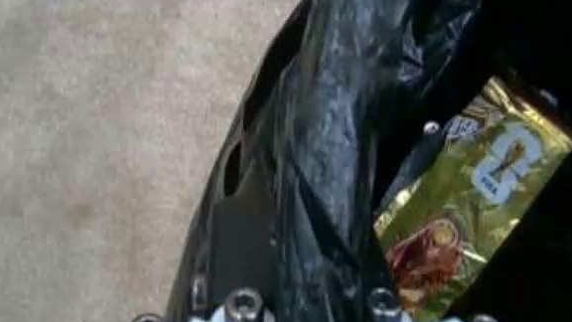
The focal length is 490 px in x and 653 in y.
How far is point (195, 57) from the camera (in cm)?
60.9
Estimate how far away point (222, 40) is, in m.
0.636
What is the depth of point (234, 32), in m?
0.649
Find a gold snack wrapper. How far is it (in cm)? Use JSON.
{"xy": [444, 224], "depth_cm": 23.7}
